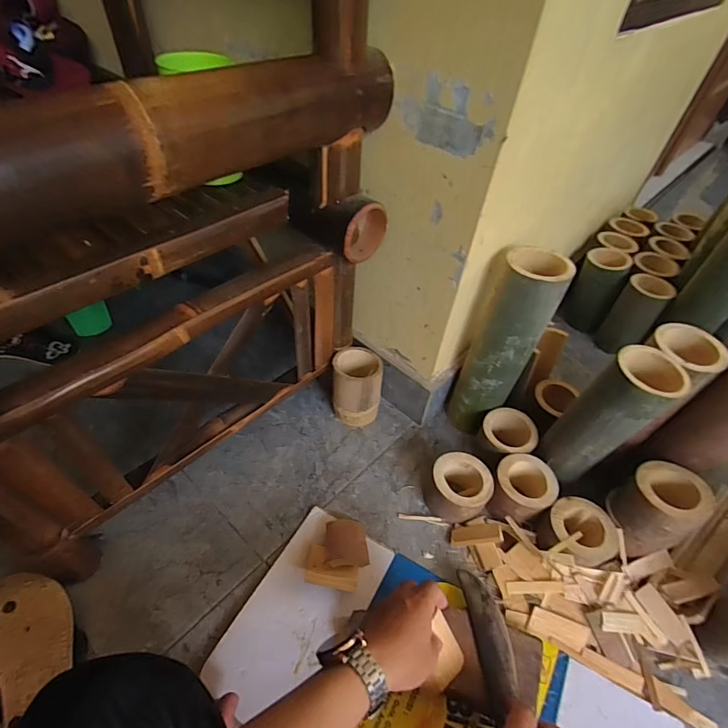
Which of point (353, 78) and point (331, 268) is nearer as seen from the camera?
point (353, 78)

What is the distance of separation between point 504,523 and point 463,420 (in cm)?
20.4

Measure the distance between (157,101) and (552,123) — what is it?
1.433 feet

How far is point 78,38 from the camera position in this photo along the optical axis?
98.4cm

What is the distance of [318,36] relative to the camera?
45.3 centimetres

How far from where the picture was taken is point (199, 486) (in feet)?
2.133

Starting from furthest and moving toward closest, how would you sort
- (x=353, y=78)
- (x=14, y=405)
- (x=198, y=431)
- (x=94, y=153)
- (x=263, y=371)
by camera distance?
(x=263, y=371)
(x=198, y=431)
(x=353, y=78)
(x=14, y=405)
(x=94, y=153)

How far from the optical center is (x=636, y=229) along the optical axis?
1.078 metres

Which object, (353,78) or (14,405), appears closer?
(14,405)

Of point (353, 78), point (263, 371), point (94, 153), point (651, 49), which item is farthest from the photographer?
point (263, 371)

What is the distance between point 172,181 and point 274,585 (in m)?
0.494

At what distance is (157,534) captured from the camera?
0.590m

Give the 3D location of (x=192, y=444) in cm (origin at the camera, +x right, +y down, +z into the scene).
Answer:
(-25.2, 11.9, 58.5)

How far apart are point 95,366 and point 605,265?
0.972 metres

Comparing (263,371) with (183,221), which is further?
(263,371)

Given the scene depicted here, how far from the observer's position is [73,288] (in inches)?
17.13

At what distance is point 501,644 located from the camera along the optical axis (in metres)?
0.503

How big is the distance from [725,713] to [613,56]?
834 mm

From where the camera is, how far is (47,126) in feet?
0.978

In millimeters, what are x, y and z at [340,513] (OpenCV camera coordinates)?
(-39, 240, 639)

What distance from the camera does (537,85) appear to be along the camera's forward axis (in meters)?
0.443

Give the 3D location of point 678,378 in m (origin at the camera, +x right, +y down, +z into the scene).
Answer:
(0.382, 0.021, 0.525)

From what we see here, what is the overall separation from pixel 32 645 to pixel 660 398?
811mm
